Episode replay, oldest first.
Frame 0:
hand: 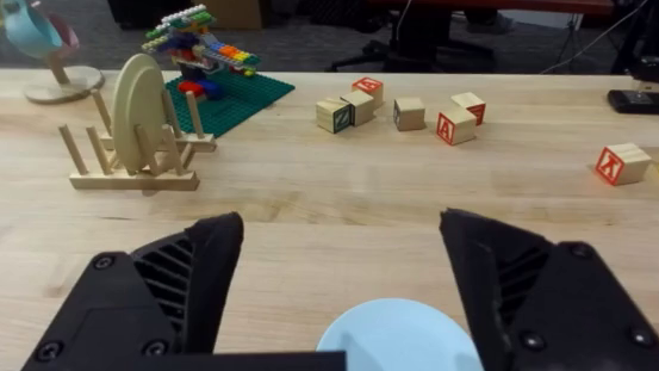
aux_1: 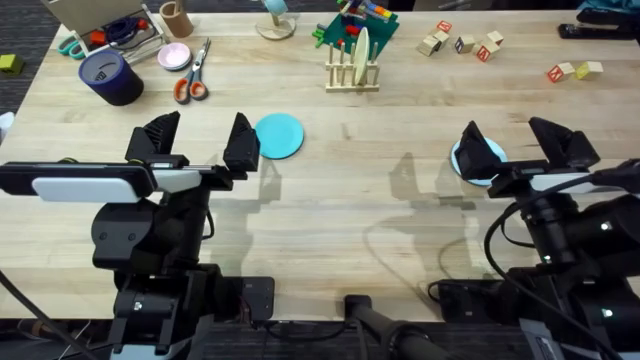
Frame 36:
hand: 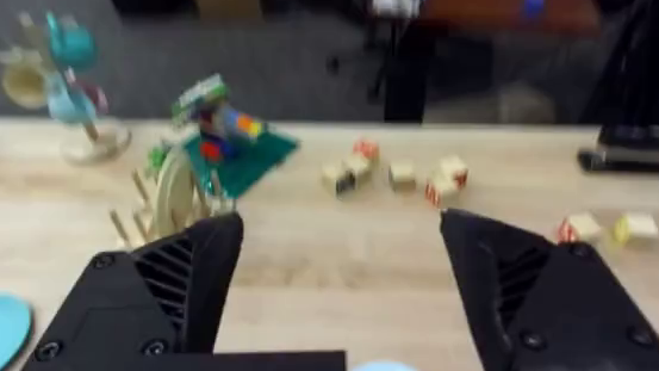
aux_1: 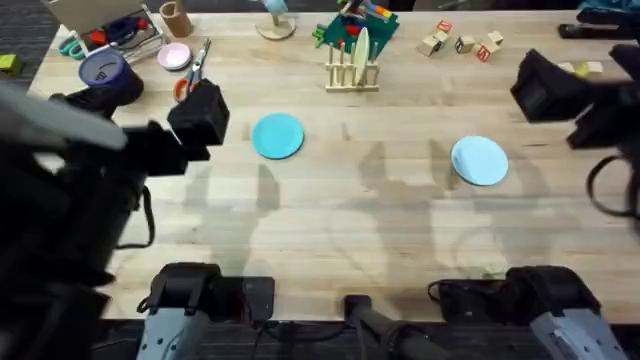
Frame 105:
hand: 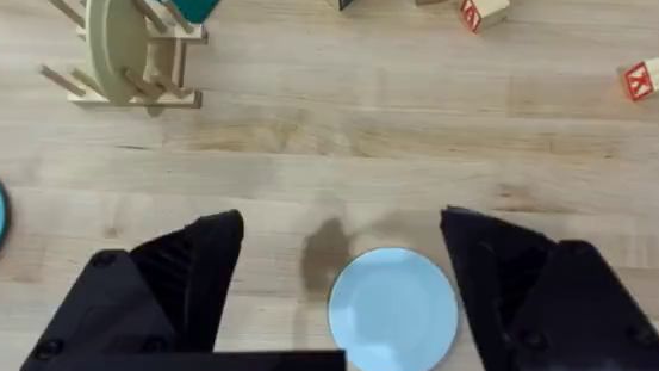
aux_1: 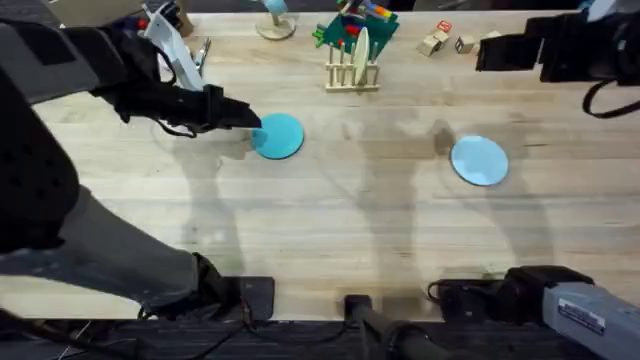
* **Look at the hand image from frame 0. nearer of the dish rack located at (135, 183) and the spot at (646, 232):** the spot at (646, 232)
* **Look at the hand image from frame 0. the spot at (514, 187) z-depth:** 43.3 cm
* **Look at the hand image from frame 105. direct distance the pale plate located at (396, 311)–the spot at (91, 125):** 34.9 cm
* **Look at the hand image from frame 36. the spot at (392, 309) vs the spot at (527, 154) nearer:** the spot at (392, 309)
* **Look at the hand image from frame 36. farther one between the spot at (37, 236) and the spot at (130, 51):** the spot at (130, 51)
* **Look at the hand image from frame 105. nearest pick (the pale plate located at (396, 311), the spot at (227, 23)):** the pale plate located at (396, 311)
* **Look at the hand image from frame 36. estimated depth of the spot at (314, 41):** 289.2 cm
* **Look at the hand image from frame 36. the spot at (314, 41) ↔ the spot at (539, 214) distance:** 256.2 cm
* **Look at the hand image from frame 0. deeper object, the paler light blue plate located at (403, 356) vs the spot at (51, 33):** the spot at (51, 33)
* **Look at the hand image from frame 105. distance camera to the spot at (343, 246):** 40.7 cm
